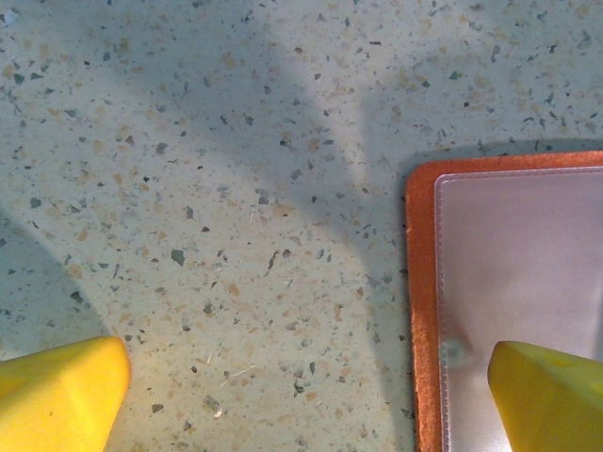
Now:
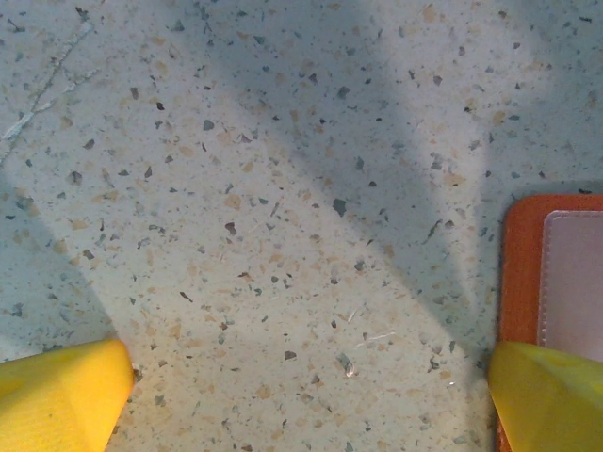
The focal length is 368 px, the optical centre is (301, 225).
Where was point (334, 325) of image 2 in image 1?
[194, 370]
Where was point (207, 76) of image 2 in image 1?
[26, 156]
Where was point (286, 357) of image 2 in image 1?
[154, 410]
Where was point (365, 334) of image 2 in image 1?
[226, 373]
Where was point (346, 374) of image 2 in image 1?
[215, 415]
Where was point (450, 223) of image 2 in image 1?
[287, 252]
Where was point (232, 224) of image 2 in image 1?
[77, 293]
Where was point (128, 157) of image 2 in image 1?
out of view
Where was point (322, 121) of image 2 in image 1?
[146, 179]
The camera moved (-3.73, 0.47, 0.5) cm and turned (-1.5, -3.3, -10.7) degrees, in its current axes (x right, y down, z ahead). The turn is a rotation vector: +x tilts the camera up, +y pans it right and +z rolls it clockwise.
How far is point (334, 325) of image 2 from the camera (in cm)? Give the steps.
In image 1: (194, 370)
Lens distortion: small
Corrected for the turn = (194, 370) rotated by (1.5, 3.3, 10.7) degrees = (194, 337)
Disparity in x = 194 - 334 = -140 px
Pixels from centre = 194 - 301 = -107 px
Depth = (focal length * move right - pixels from centre * move ahead) / disparity = (368 * (-3.73) - (-107) * 0.5) / (-140) = (-1372.64 - (-53.5)) / (-140) = -1319.14 / (-140) = 9.4 cm
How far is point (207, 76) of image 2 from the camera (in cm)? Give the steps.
In image 1: (26, 156)
Lens distortion: small
Corrected for the turn = (26, 156) rotated by (1.5, 3.3, 10.7) degrees = (73, 102)
Disparity in x = 73 - 207 = -134 px
Pixels from centre = 73 - 301 = -228 px
Depth = (focal length * move right - pixels from centre * move ahead) / disparity = (368 * (-3.73) - (-228) * 0.5) / (-134) = (-1372.64 - (-114)) / (-134) = -1258.64 / (-134) = 9.4 cm
